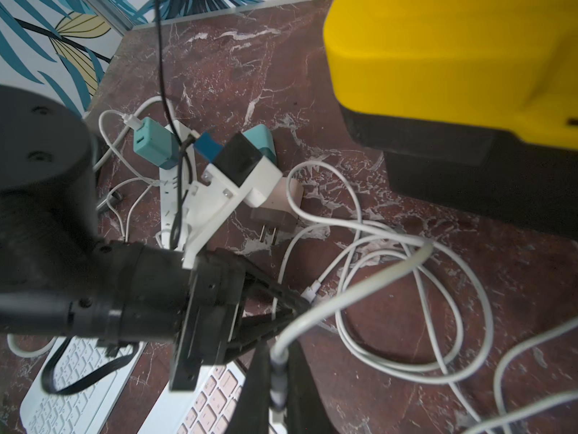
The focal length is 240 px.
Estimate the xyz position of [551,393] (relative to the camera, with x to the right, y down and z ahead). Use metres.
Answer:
(0.152, 0.096, 0.151)

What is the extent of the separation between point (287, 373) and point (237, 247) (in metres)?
0.192

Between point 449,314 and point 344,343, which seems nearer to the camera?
point 449,314

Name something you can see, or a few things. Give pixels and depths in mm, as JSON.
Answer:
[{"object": "power strip", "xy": [169, 188], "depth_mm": 296}]

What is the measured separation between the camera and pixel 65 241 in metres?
0.094

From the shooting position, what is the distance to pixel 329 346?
0.202 meters

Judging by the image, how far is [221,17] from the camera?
1.302 feet

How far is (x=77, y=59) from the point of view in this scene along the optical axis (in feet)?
1.761

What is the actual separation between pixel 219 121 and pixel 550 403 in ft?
1.237

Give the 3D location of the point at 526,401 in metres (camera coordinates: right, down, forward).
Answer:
(0.141, 0.102, 0.154)

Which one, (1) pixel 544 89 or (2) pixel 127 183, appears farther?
(2) pixel 127 183

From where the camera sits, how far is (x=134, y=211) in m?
0.352

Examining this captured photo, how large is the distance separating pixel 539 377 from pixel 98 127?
673 mm

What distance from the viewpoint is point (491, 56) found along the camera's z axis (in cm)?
6.2

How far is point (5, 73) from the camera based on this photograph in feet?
1.476

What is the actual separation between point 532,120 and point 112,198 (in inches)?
17.39

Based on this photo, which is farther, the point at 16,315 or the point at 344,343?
the point at 344,343

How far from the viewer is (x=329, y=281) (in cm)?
21.6
